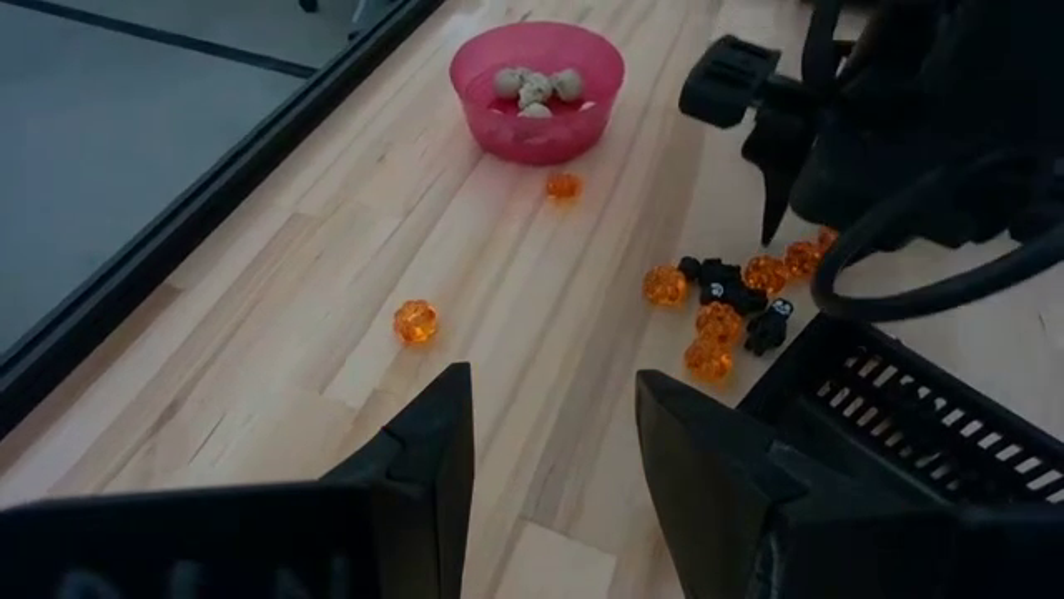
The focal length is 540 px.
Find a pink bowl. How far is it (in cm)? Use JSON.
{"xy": [544, 47], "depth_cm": 39.8}
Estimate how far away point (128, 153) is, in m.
1.679
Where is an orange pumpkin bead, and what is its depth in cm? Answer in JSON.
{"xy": [767, 273], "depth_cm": 30.0}
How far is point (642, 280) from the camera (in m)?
0.311
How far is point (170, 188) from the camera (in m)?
1.583
